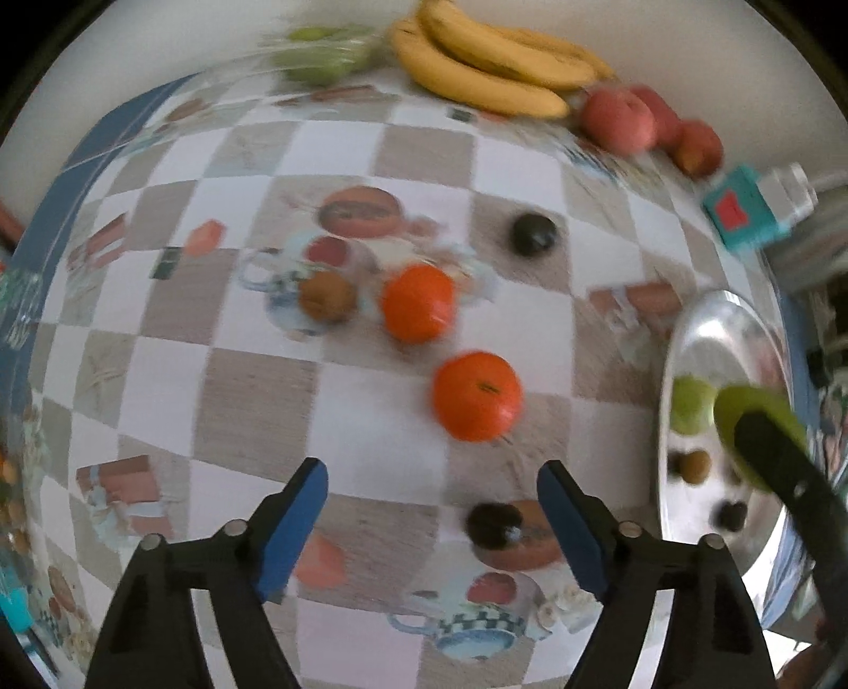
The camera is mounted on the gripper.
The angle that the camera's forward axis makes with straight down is 17°.
